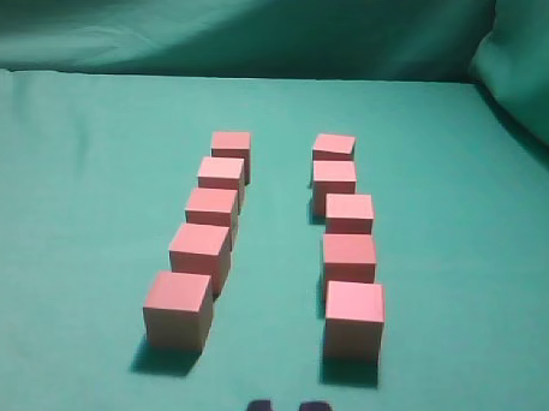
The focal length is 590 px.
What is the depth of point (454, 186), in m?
0.455
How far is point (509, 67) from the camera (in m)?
0.577
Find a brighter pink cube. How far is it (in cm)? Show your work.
Location: (219, 173)
Endpoints: (199, 182), (244, 185)
Size in the image = sqrt((244 - 199)^2 + (185 - 182)^2) = 45 px
Actual size: about 3.2 cm
Distance from the camera = focal length * actual size / size in the image = 590 * 3.2 / 45 = 42.0 cm
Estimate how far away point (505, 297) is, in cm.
34.8
